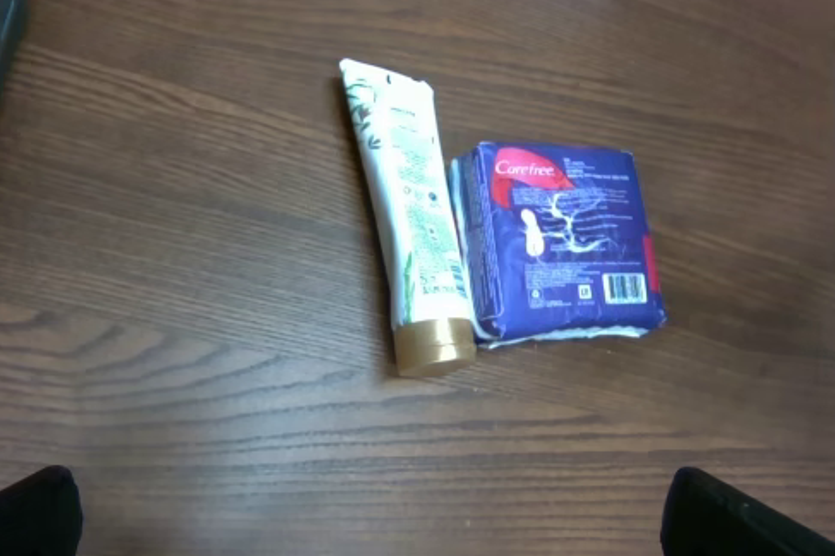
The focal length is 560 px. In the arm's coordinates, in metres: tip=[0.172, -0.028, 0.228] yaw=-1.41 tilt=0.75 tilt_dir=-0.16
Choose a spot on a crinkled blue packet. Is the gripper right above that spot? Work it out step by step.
Crinkled blue packet: pixel (556, 246)
Where the gripper would land: (240, 460)
Offset right in the picture ≈ 0.177 m
Offset up in the picture ≈ 0.128 m
Picture right, in the arm's axes = (cos(yaw), sin(yaw)) = (cos(-1.41), sin(-1.41)) = (0.160, -0.987)
Picture up, in the arm's axes = (-sin(yaw), cos(yaw)) = (0.987, 0.160)
Move = offset right × picture right + offset up × picture up = 0.177 × (0.160, -0.987) + 0.128 × (0.987, 0.160) = (0.155, -0.154) m
New position = tip + move = (0.172, -0.028) + (0.155, -0.154) = (0.327, -0.182) m
Length of the move = √(0.155² + (-0.154)²) = 0.218 m
Lined up (within 0.02 m)? 0.218 ≥ 0.02, so no
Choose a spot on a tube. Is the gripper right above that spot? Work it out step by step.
Tube: pixel (391, 110)
Where the gripper would land: (240, 460)
Offset right in the picture ≈ 0.080 m
Offset up in the picture ≈ 0.221 m
Picture right, in the arm's axes = (cos(yaw), sin(yaw)) = (cos(-1.41), sin(-1.41)) = (0.160, -0.987)
Picture up, in the arm's axes = (-sin(yaw), cos(yaw)) = (0.987, 0.160)
Move = offset right × picture right + offset up × picture up = 0.080 × (0.160, -0.987) + 0.221 × (0.987, 0.160) = (0.231, -0.044) m
New position = tip + move = (0.172, -0.028) + (0.231, -0.044) = (0.403, -0.072) m
Length of the move = √(0.231² + (-0.044)²) = 0.235 m
Lined up (within 0.02 m)? 0.235 ≥ 0.02, so no
